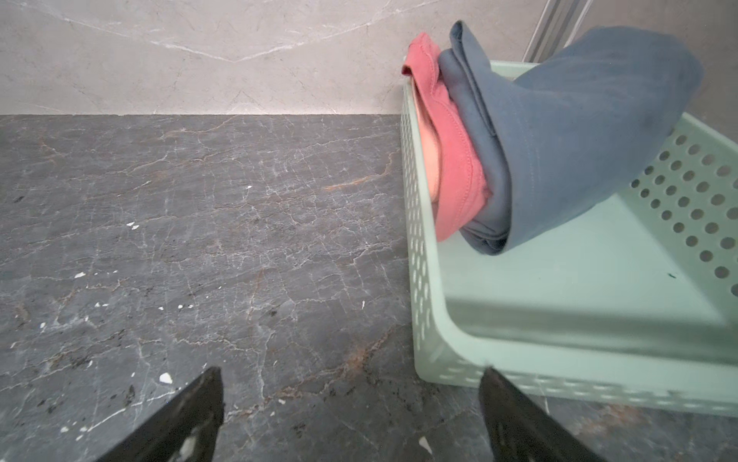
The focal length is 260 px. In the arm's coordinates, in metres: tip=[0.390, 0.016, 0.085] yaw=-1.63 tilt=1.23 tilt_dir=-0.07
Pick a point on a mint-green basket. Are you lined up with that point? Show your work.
Mint-green basket: pixel (600, 313)
Going straight down, the gripper lands at: (345, 423)
Offset right in the image ≈ 0.194 m
Offset up in the image ≈ 0.064 m
Image right, in the arm's axes = (cos(yaw), sin(yaw)) = (cos(-1.63), sin(-1.63)) = (-0.059, -0.998)
Image up, in the arm's axes = (-sin(yaw), cos(yaw)) = (0.998, -0.059)
Move = offset right × image right + offset up × image up = 0.194 × (-0.059, -0.998) + 0.064 × (0.998, -0.059) = (0.052, -0.197) m
Target = tip + move = (0.390, 0.016) + (0.052, -0.197) = (0.442, -0.181) m
Distance to move = √(0.052² + (-0.197)²) = 0.204 m
Lined up (within 0.02 m)? 0.204 ≥ 0.02, so no
